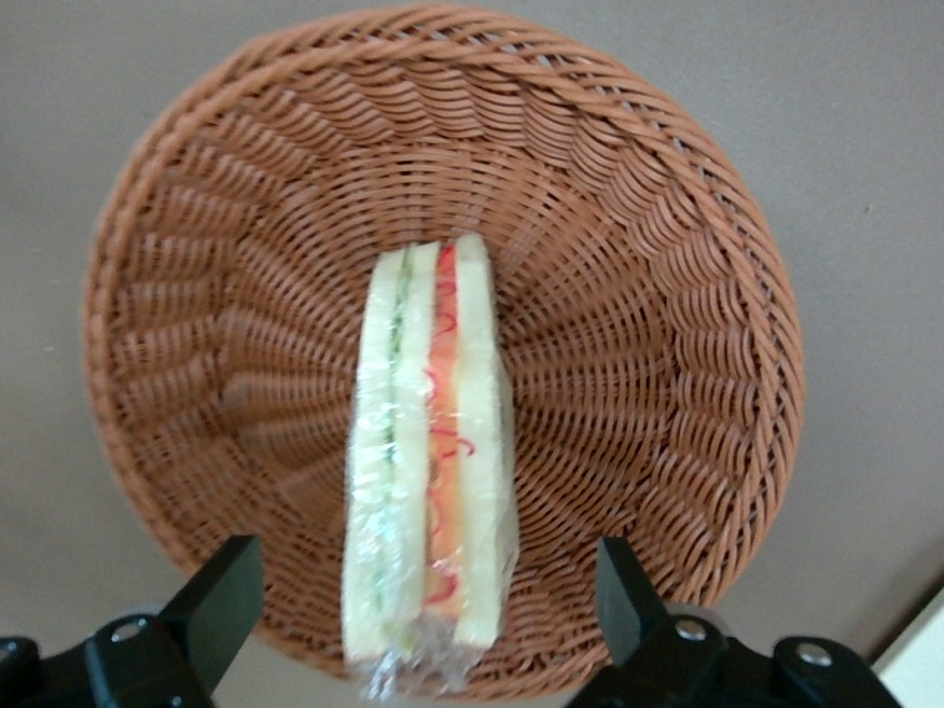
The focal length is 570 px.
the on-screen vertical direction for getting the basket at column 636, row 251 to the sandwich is down
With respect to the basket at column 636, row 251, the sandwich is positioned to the left in the frame.
